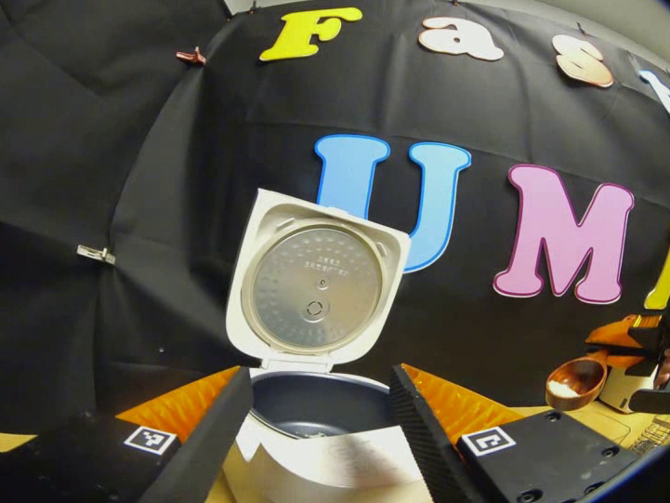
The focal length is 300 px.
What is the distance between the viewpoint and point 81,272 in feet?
1.589

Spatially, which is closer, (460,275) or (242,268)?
(242,268)

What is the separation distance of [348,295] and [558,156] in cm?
58.0

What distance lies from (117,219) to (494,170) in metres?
0.884

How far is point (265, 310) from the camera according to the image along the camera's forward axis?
388 mm

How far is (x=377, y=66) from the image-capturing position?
2.080ft

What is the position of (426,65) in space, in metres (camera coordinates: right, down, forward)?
(0.246, -0.539, 0.599)

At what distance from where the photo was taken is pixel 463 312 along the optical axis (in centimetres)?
57.0

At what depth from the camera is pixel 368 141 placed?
0.611 meters

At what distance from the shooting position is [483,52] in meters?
0.564

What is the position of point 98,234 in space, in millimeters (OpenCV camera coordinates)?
(-553, -35, 536)

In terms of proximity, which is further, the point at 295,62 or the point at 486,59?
the point at 295,62

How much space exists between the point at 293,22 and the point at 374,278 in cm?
99.3

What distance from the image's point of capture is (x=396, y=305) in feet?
1.976

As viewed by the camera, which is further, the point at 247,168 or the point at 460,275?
the point at 247,168

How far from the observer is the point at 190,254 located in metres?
0.698

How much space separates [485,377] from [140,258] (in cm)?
88.7
